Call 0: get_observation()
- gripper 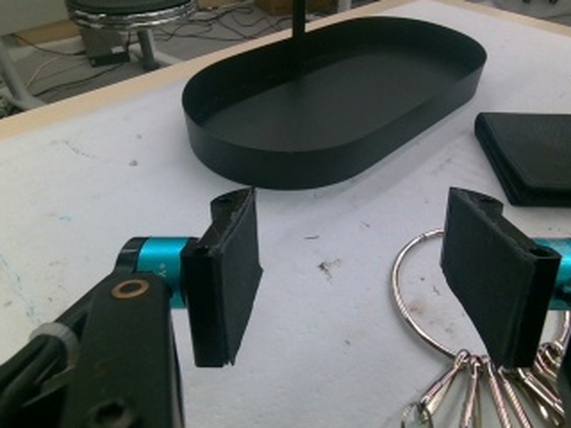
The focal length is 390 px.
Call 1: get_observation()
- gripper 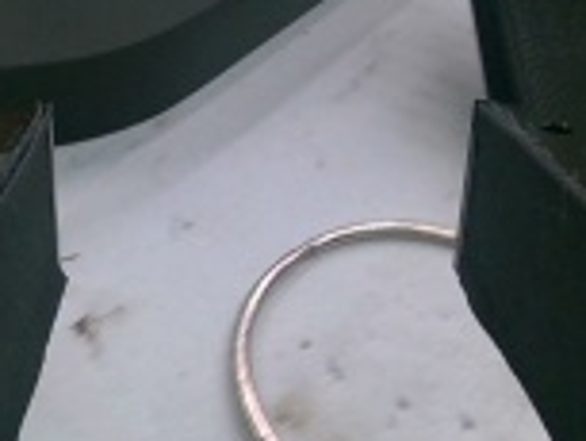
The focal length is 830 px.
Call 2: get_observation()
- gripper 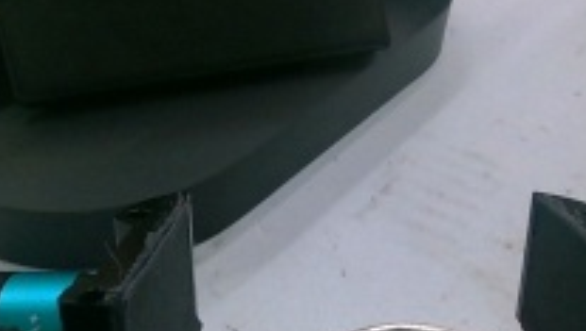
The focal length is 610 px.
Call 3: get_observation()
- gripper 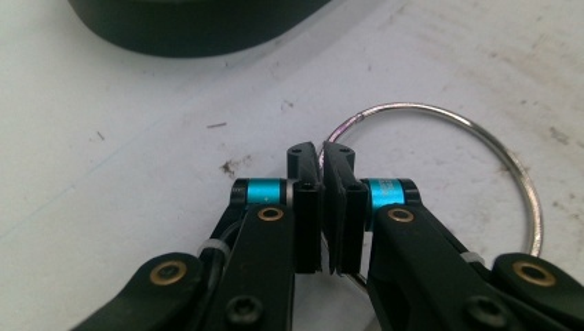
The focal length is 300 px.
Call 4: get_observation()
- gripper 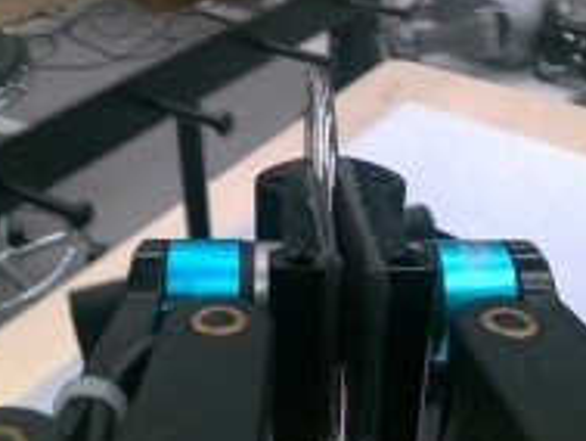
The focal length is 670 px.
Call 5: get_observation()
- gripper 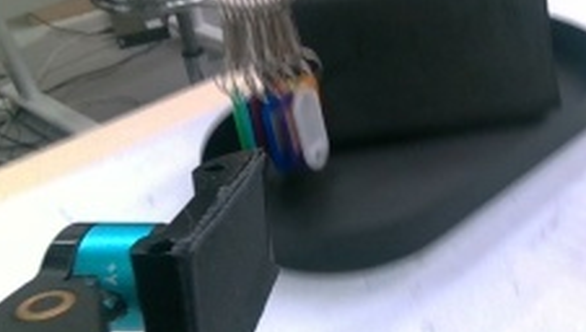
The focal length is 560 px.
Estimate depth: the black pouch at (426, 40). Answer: Approx. 343 millimeters.
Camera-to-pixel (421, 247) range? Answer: Approx. 274 millimeters.
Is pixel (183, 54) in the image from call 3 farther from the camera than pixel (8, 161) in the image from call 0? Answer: No.
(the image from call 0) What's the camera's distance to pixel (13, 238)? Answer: Approx. 223 millimeters.
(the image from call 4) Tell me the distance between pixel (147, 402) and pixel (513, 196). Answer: Approx. 476 millimeters.
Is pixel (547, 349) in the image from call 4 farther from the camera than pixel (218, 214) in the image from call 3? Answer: No.
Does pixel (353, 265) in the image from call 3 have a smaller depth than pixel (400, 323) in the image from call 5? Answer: Yes.
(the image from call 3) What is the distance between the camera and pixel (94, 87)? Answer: Approx. 138 millimeters.
